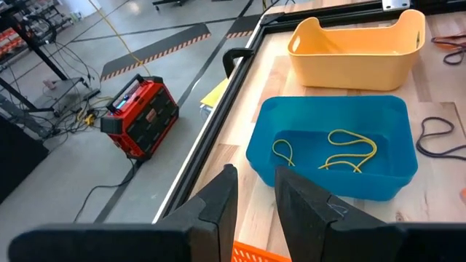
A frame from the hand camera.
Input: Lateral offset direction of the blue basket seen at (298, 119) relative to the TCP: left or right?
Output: right
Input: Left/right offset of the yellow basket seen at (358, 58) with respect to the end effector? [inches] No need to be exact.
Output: 7 in to the right
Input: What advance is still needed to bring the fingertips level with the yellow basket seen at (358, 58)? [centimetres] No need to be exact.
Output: about 28 cm
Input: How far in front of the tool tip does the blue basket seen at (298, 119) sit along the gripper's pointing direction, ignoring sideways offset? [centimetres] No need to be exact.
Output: about 26 cm
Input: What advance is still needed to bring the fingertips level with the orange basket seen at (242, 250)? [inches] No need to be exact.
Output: about 3 in
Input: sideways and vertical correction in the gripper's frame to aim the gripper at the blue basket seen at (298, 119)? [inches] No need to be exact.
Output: 4 in to the right, then 2 in down
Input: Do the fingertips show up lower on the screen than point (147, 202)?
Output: no
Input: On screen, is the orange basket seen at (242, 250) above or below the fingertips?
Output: below
